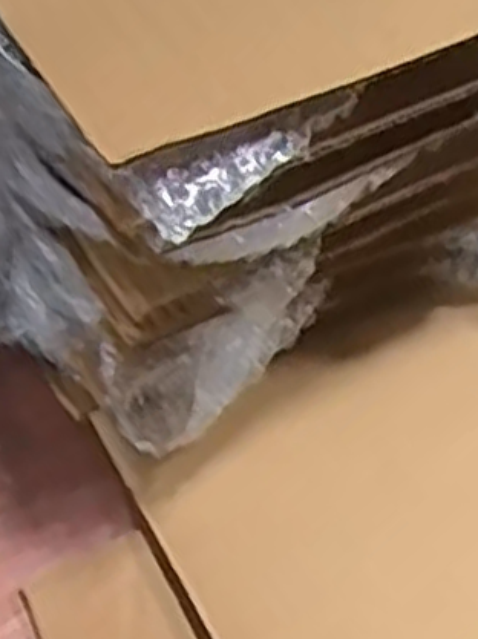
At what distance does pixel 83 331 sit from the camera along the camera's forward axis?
1.349 ft

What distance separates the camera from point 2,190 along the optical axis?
16.04 inches

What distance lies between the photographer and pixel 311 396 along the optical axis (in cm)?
45.0

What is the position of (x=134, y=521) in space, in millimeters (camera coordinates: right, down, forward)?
(-44, 85, 429)

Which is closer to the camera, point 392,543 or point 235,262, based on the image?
point 235,262

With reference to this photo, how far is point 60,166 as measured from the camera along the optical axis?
358mm

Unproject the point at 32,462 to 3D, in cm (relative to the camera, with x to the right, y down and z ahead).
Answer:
(-9.0, 6.2, 44.6)

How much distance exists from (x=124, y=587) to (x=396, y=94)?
0.725ft

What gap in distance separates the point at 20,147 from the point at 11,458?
0.146 metres

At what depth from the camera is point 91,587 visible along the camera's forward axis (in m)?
0.414

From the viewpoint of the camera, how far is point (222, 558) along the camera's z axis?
408 millimetres

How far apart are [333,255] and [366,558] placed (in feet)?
0.405

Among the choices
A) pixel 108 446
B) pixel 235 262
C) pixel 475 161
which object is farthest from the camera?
pixel 108 446

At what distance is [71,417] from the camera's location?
438 mm

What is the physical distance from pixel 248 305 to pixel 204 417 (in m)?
0.048

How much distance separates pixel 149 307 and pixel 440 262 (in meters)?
0.170

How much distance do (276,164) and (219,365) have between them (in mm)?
112

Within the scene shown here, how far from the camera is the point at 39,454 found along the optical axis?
447mm

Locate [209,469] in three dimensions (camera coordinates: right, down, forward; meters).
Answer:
(-0.012, 0.063, 0.430)

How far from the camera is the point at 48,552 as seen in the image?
0.427 m

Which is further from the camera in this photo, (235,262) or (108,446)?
(108,446)

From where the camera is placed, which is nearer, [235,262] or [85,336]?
[235,262]

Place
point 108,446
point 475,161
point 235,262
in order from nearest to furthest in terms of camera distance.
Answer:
point 235,262 < point 475,161 < point 108,446
